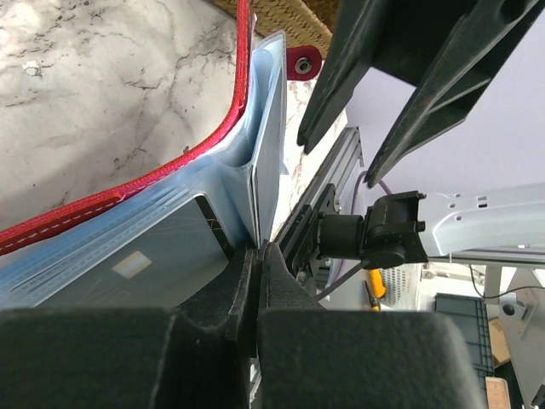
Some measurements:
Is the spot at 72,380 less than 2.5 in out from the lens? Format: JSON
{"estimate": true}
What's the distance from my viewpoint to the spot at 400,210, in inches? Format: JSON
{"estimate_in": 15.9}
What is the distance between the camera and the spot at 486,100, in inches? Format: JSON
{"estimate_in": 22.0}
